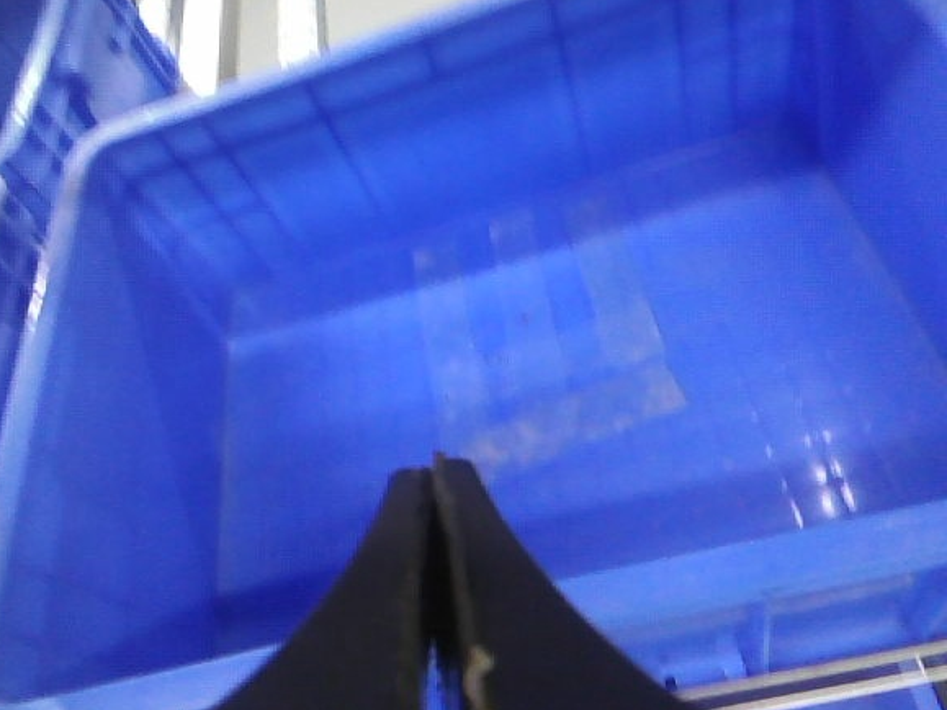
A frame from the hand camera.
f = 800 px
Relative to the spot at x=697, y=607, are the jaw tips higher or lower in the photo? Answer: higher
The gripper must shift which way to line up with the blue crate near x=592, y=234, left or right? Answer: right
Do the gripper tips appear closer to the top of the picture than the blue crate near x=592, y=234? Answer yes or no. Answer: no
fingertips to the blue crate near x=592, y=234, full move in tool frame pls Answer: 10.5 cm to the right / 6.7 cm down / 40.0 cm forward
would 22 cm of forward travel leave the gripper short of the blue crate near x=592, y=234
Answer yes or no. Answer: yes
